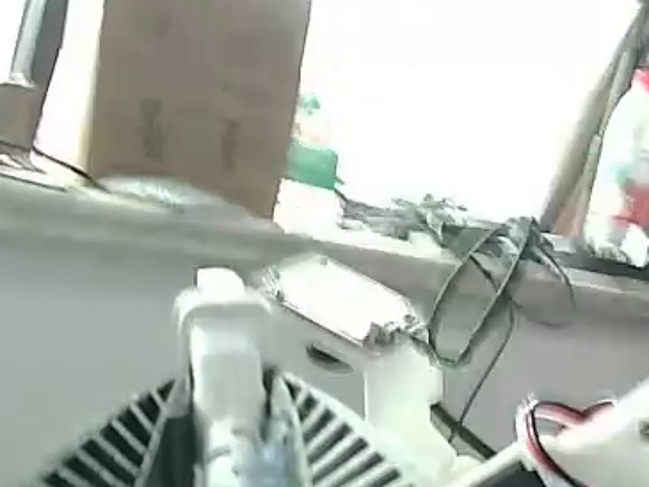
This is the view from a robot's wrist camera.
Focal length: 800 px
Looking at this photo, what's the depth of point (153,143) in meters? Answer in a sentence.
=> Point (153,143) sits about 0.577 metres away.
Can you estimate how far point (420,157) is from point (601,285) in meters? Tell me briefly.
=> Roughly 0.350 metres.
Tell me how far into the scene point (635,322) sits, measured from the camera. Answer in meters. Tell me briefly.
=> Approximately 1.086 metres.
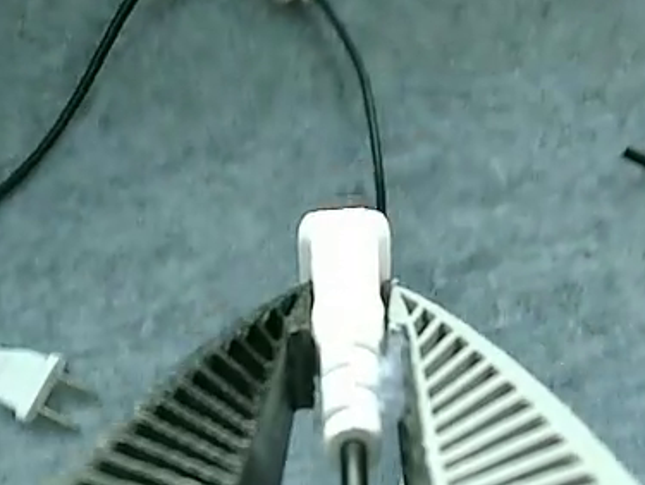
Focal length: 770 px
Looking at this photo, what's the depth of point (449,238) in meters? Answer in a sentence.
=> Point (449,238) sits about 0.290 metres away.
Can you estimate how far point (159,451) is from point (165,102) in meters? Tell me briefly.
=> Roughly 0.229 metres.
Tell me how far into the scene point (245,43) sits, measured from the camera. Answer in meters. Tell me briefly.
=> Approximately 0.311 metres.
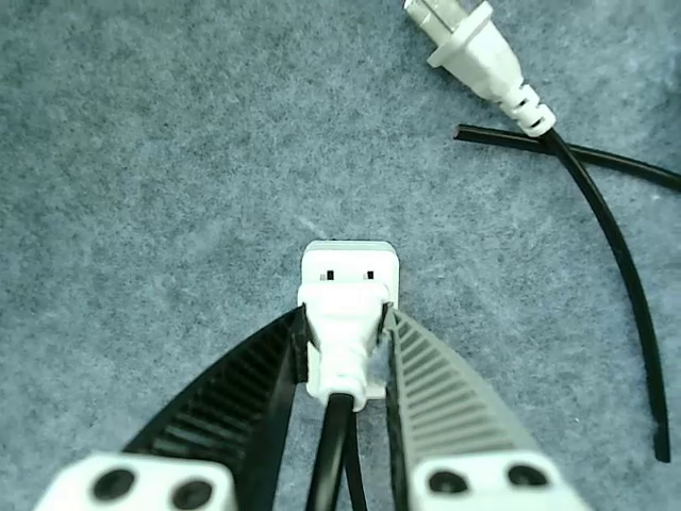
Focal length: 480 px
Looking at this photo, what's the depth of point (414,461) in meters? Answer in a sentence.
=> Point (414,461) sits about 0.079 metres away.
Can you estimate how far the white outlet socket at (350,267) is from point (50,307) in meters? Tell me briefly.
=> Roughly 0.109 metres.
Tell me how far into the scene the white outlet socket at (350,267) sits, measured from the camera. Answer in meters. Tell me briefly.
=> Approximately 0.147 metres.
